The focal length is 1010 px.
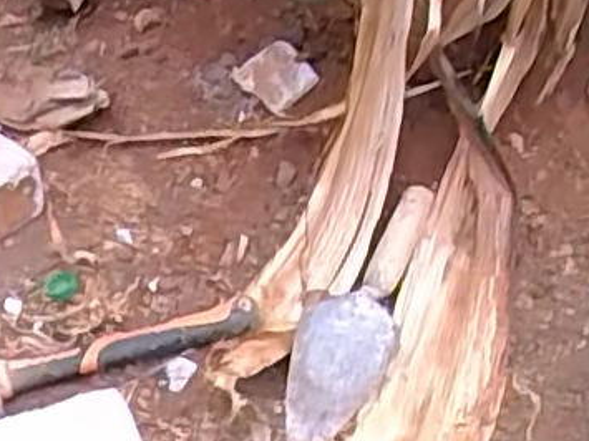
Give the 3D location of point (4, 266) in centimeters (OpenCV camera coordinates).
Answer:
(-30.8, 4.9, 105.0)

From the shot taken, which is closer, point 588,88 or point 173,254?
point 173,254

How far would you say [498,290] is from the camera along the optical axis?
960 mm

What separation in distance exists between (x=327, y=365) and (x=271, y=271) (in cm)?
15.0

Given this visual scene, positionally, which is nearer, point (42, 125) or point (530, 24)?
point (530, 24)

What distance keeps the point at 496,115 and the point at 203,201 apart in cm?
33.0

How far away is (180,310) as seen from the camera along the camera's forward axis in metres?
0.99

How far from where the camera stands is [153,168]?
1.15m

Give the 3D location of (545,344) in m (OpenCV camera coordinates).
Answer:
(0.232, 0.115, 0.969)

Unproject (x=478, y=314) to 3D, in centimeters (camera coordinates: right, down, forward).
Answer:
(17.0, 8.7, 95.9)

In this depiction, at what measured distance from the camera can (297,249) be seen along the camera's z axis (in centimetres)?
104.4

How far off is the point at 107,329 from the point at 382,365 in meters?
0.26

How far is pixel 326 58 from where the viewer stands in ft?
3.88

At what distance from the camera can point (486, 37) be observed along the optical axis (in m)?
1.07

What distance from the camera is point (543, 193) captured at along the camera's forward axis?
108.2 centimetres

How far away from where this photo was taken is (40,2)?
1417 millimetres

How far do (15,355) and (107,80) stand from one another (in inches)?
18.72

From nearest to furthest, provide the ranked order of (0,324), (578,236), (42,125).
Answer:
(0,324) < (578,236) < (42,125)

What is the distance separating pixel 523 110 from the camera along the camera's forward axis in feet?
3.63

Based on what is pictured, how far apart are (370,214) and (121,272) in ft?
0.85

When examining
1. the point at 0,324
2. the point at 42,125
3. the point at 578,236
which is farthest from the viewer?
the point at 42,125

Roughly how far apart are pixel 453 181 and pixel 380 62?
0.477 ft

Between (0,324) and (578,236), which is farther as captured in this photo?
(578,236)
